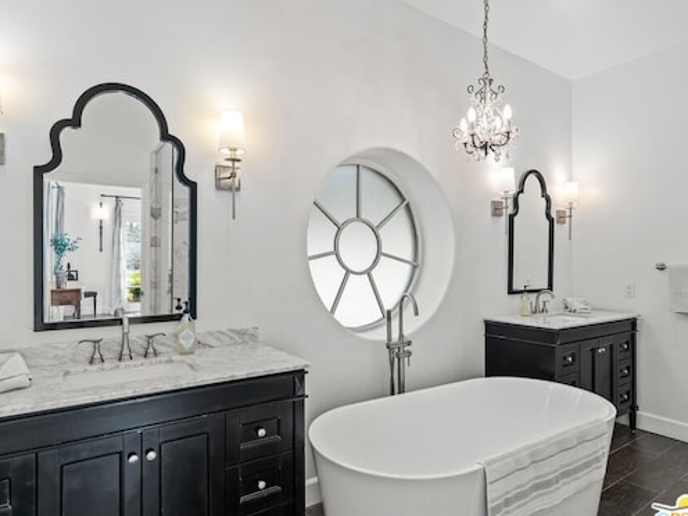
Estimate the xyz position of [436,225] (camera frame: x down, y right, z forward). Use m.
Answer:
(-0.25, 0.69, 3.62)

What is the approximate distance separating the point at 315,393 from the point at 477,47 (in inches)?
109

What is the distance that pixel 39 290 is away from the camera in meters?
1.98

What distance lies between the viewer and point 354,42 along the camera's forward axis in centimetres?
295

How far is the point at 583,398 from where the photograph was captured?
9.45ft

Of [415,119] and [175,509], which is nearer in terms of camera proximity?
[175,509]

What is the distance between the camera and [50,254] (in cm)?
202

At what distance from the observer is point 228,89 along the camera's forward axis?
8.09 ft

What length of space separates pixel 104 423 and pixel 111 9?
1784 mm

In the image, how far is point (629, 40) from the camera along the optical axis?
3701 mm

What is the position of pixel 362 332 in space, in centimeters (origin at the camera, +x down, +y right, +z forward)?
(52, 13, 340)

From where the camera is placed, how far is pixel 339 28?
2.87 meters

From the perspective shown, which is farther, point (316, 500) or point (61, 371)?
point (316, 500)

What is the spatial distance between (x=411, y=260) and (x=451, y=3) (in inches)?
70.9

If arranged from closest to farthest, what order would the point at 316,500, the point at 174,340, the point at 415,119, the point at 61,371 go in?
the point at 61,371, the point at 174,340, the point at 316,500, the point at 415,119

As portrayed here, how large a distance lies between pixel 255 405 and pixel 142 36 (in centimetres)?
176

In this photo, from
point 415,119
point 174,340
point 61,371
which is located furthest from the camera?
point 415,119

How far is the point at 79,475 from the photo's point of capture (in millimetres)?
1590

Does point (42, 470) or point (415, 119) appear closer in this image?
point (42, 470)

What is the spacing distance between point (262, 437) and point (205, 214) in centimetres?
110

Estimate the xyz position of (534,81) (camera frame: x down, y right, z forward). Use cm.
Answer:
(-151, 162, 410)

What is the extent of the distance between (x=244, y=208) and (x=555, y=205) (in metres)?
3.00

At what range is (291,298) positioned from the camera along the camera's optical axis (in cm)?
269
